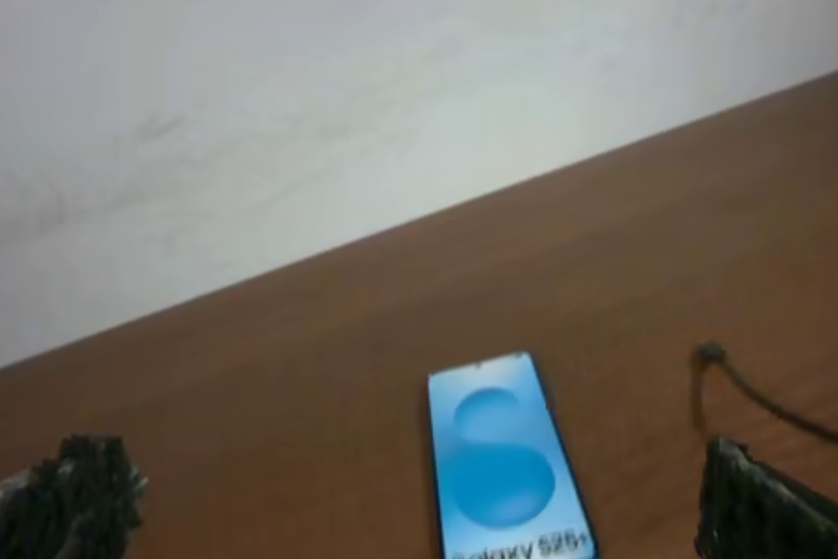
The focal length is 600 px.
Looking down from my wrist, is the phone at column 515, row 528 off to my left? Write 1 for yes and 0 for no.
0
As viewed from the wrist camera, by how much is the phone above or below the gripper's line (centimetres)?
That's 18.2 cm down, gripper frame.
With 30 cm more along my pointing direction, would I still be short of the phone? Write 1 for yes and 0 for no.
0
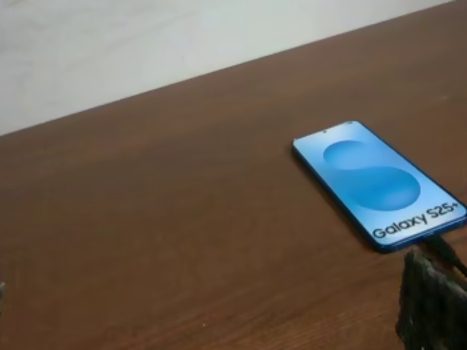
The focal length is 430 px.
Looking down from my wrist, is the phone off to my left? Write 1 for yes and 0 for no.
0
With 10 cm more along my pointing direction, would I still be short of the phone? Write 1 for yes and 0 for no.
1
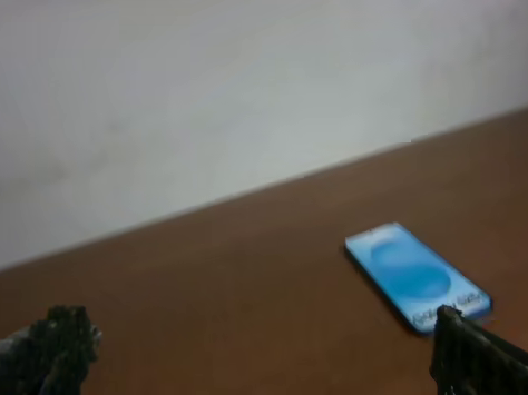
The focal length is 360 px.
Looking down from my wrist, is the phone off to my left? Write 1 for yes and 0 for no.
0
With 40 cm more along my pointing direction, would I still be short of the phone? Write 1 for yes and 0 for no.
0
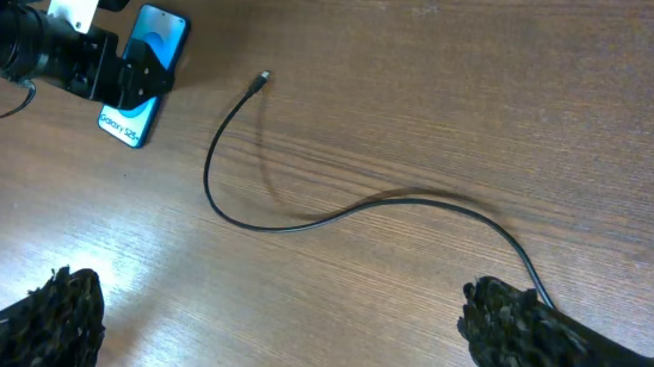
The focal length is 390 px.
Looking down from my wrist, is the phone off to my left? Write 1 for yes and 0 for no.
1
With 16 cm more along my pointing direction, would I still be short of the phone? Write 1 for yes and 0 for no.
1
